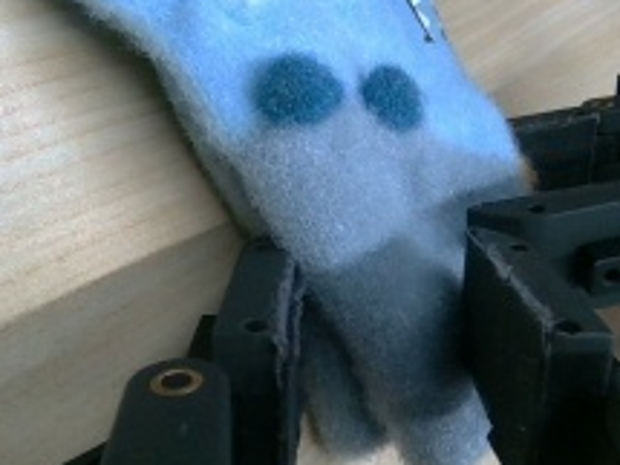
distance camera pixel x=85, y=41
(Unit: meters) A rough figure will do. Just the number.
=> 0.10
What's the z-distance of pixel x=93, y=226 from the camera? (Unit: meters) A rough figure will do. Just the number.
=> 0.09
Depth to pixel x=252, y=437, please. (Unit: meters) A rough figure will do. Just the number.
=> 0.07
Tell me the distance between pixel x=59, y=241 and pixel x=252, y=437. (Unit: meters) A rough figure will do. Just the number.
=> 0.04
camera to pixel x=59, y=241 distance pls
(Unit: meters) A rough figure will do. Just the number.
=> 0.09
camera to pixel x=64, y=93 distance pls
(Unit: meters) A rough figure will do. Just the number.
=> 0.10
What's nearer the camera in this picture, pixel x=408, y=362 or pixel x=428, y=163?
=> pixel x=408, y=362
What's the as-the-crow-flies distance from pixel x=428, y=163 to pixel x=85, y=41? (Unit: meters) A rough figure will do. Just the number.
=> 0.06
